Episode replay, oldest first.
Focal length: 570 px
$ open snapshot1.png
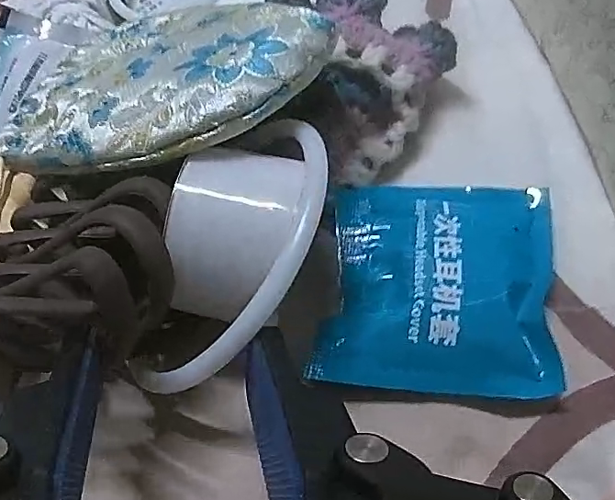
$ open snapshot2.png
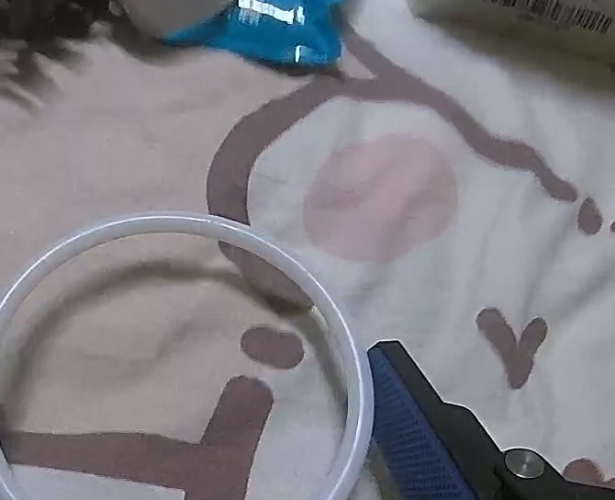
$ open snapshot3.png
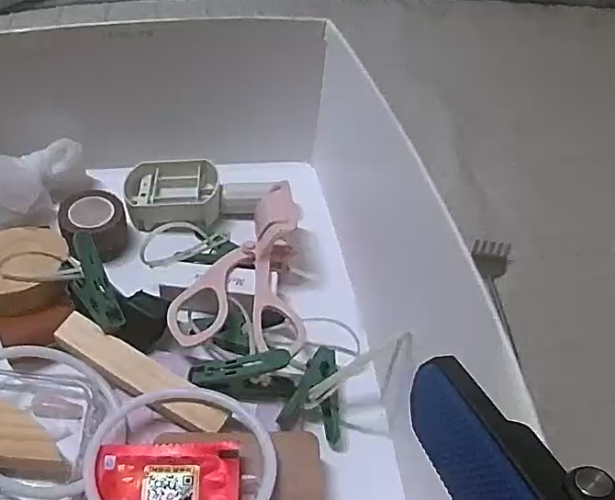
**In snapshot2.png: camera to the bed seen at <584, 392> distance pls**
I'd say 5.4 inches.

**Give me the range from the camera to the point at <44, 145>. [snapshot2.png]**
About 6.0 inches from the camera.

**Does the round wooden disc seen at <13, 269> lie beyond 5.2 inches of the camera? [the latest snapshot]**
yep

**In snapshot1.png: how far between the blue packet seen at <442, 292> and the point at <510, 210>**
Roughly 1.3 inches in a straight line.

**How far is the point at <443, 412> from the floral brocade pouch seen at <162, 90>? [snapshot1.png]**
Somewhere around 4.4 inches.

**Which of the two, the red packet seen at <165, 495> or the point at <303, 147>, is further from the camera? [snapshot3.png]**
I think the point at <303, 147>.

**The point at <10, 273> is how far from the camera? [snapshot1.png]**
Estimated at 4.8 inches.

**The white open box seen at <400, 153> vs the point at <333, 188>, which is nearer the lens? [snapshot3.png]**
The white open box seen at <400, 153>.

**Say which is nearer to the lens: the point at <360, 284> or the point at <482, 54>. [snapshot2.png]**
The point at <360, 284> is closer.

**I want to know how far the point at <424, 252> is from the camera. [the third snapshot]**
The camera is 9.7 inches from the point at <424, 252>.

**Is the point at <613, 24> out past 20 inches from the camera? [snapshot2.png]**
nope

